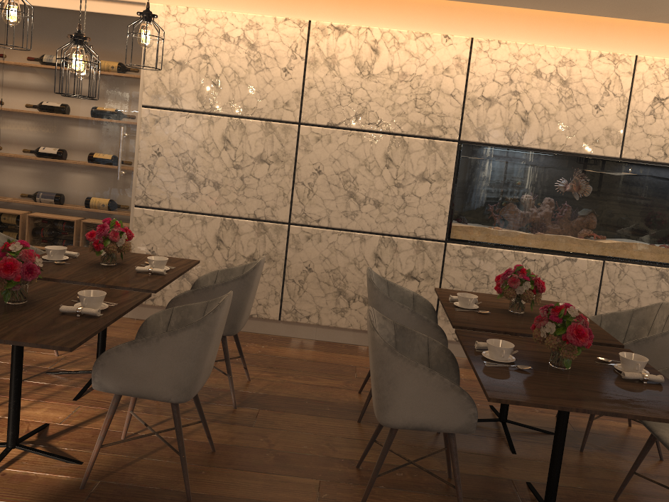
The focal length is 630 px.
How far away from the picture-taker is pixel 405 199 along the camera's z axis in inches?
193

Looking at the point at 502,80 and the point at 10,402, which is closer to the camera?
the point at 10,402

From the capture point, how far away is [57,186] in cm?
507

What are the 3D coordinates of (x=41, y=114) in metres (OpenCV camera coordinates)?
(-2.33, -1.08, 4.98)

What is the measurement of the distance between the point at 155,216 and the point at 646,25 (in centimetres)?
407

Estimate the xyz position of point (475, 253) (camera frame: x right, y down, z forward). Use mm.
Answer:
(1110, 21, 4943)

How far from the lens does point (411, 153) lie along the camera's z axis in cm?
484

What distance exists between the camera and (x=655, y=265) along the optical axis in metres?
4.91

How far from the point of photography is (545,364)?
2833 mm

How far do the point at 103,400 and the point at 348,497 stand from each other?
1.58m

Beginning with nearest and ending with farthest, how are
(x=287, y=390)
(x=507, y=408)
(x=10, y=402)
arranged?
(x=10, y=402) → (x=507, y=408) → (x=287, y=390)

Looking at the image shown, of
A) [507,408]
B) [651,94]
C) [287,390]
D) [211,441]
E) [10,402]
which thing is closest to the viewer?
[10,402]

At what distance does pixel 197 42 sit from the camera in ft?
15.7

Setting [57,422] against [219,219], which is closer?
[57,422]

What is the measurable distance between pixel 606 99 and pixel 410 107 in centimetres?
149

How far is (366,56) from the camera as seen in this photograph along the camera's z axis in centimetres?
474

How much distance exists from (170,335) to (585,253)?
351 centimetres

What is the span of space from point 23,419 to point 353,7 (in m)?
3.53

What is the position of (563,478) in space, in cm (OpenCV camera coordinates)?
(119, 118, 333)

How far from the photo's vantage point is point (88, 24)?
4.85m

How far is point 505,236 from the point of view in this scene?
4.93 m

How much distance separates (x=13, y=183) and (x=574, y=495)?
458 centimetres
